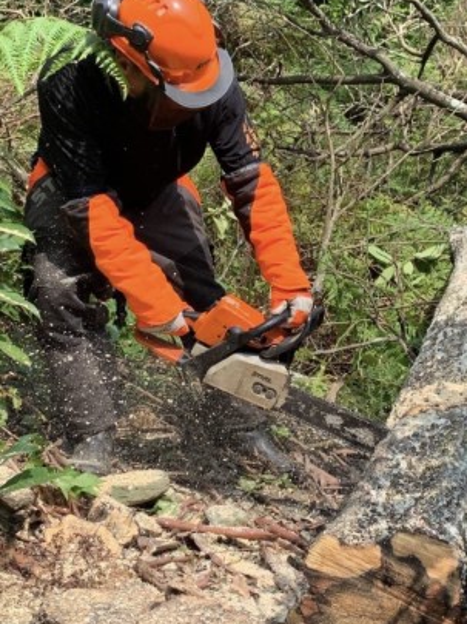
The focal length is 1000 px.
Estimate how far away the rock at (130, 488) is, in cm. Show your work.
Edges: (98, 489), (170, 486)
Real size ~ 23.9 cm
Apparent size = sqrt((170 - 98)**2 + (489 - 486)**2) = 72 px
Distance from the camera = focal length * real size / apparent size = 1000 * 23.9 / 72 = 331.9 cm
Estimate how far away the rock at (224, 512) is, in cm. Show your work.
Edges: (204, 514), (249, 516)
Real size ~ 15.3 cm
Apparent size = sqrt((249 - 204)**2 + (516 - 514)**2) = 45 px
Distance from the camera = focal length * real size / apparent size = 1000 * 15.3 / 45 = 340.0 cm
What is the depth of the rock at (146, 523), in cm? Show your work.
Edges: (139, 511), (154, 535)
Real size ~ 9.2 cm
Apparent size = sqrt((154 - 139)**2 + (535 - 511)**2) = 28 px
Distance from the camera = focal length * real size / apparent size = 1000 * 9.2 / 28 = 328.6 cm
